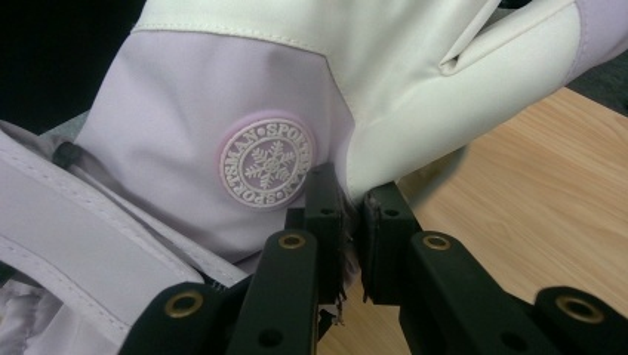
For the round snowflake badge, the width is 26 mm.
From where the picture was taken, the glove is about 79 mm away.
